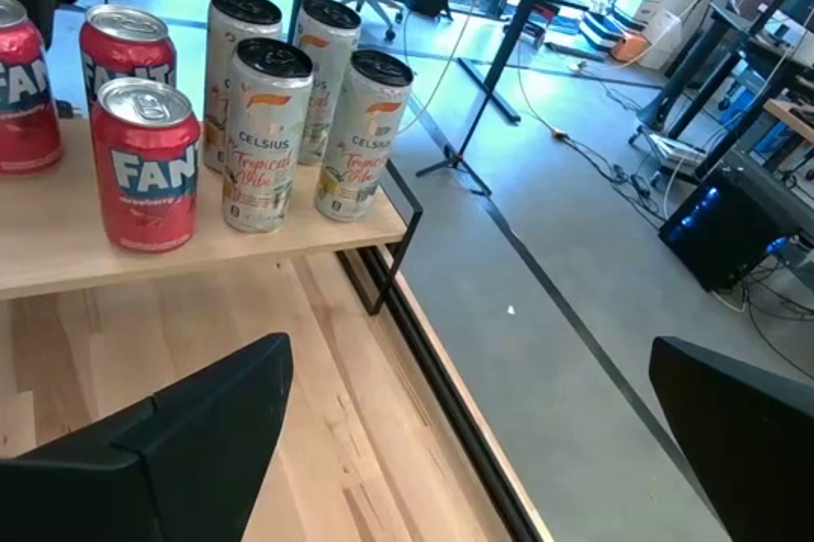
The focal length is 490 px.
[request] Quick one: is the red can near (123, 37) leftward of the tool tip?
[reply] yes
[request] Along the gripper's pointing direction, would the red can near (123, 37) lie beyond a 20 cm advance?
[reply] yes
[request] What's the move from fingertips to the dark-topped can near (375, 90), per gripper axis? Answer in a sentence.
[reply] The fingertips need to go 6.1 cm left, 5.3 cm up and 32.7 cm forward.
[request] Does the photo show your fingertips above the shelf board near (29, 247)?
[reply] No.
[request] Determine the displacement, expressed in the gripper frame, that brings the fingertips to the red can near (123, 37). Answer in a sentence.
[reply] In the end effector's frame, the offset from the fingertips to the red can near (123, 37) is 24.4 cm left, 9.1 cm up and 30.1 cm forward.
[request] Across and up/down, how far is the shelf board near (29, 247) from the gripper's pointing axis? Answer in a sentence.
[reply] To line the gripper up with the shelf board near (29, 247) in its own frame, it should move 30.8 cm left and 5.3 cm down.
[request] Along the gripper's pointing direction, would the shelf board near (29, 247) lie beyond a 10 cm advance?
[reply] yes
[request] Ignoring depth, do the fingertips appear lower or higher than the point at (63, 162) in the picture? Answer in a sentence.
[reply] The fingertips are lower in the picture.
